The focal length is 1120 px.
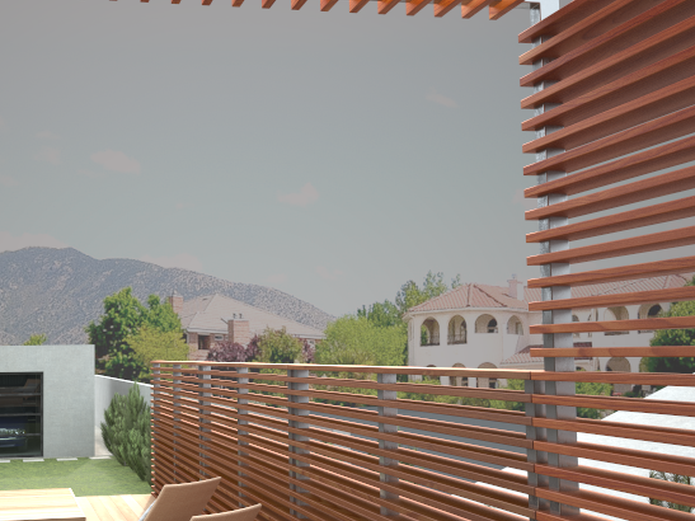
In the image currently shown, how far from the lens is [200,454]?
11258mm

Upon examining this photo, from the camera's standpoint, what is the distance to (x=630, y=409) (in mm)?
3635

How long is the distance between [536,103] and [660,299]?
1.09 m

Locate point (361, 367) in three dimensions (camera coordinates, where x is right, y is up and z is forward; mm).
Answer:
(72, -589, 6206)

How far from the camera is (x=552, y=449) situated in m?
4.12

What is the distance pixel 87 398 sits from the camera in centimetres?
2773

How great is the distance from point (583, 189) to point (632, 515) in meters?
1.18

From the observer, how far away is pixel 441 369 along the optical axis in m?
5.12

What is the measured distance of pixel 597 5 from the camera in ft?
13.0

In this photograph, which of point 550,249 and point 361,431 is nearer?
point 550,249

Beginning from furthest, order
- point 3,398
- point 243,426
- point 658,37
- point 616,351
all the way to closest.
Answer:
point 3,398, point 243,426, point 616,351, point 658,37

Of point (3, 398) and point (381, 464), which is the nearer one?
point (381, 464)

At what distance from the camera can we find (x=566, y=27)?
4196 mm

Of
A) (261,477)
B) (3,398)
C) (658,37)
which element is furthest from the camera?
(3,398)

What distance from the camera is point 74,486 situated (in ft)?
68.9

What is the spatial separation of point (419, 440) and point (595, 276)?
6.05 feet

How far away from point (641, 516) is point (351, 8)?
79.8 inches

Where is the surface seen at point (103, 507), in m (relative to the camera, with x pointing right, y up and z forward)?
(-2.92, -2.97, 13.28)

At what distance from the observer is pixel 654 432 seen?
351cm

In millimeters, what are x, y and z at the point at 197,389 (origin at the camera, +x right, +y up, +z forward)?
(-1508, -1297, 11208)

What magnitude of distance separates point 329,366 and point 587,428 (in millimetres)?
3041

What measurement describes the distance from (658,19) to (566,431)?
4.95 feet
